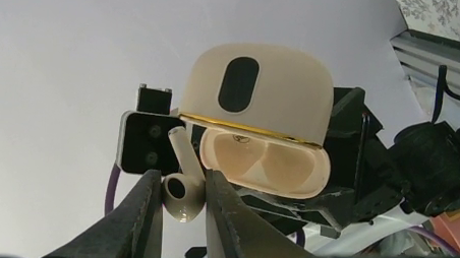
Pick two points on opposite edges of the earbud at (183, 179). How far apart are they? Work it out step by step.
Physical size ≈ 3.1 cm
Edges: (182, 221), (185, 130)
Size in the image = √((185 - 182)² + (221 - 130)²) = 91 px
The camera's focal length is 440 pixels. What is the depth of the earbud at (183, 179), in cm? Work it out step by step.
Depth = focal length × physical size / size in the image = 440 × 3.1 / 91 = 15.0 cm
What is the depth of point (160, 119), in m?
0.296
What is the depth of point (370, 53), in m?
0.733
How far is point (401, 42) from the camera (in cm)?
68.8
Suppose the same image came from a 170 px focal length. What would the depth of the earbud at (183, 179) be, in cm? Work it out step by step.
Depth = focal length × physical size / size in the image = 170 × 3.1 / 91 = 5.8 cm
